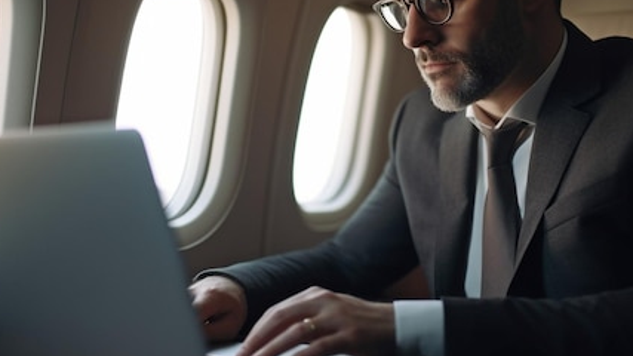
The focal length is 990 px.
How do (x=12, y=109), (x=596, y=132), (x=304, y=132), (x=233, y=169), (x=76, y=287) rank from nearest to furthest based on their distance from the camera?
(x=76, y=287) < (x=596, y=132) < (x=12, y=109) < (x=233, y=169) < (x=304, y=132)

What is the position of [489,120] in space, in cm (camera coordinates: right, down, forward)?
(32, -11, 183)

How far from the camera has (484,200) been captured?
5.90 ft

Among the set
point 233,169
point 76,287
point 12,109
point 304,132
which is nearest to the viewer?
point 76,287

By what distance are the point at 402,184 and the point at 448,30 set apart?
15.3 inches

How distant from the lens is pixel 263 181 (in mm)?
2586

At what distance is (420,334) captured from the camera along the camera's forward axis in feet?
4.13

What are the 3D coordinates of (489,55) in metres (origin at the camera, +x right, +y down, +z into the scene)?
(0.30, -0.21, 1.70)

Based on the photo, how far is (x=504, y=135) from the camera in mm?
1705

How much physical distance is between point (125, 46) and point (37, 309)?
910mm

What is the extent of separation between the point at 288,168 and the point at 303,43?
34 cm

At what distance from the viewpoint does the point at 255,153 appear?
2547 millimetres

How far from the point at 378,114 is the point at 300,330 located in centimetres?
194

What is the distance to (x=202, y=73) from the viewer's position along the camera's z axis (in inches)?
99.0

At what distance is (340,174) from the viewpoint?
3099 millimetres

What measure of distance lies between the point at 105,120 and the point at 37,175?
897 mm

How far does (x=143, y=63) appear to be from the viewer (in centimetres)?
235

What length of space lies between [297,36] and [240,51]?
0.16 meters

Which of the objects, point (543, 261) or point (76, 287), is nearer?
point (76, 287)

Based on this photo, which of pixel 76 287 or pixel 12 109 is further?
pixel 12 109

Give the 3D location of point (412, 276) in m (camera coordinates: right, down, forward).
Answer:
(0.29, 0.30, 2.98)

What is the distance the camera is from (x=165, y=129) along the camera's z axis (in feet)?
8.33

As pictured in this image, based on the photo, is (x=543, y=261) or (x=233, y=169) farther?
(x=233, y=169)
